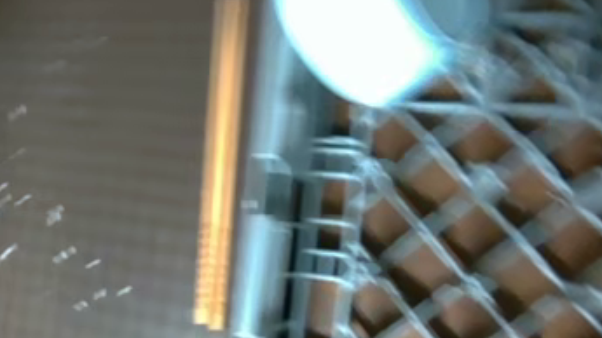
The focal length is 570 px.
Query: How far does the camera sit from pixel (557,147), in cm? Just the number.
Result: 36
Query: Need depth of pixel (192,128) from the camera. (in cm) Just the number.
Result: 42
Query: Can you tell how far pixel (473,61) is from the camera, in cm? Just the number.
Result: 37
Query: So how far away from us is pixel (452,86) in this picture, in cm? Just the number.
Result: 37
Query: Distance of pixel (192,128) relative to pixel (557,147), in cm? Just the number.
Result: 23
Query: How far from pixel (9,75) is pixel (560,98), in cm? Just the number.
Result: 41
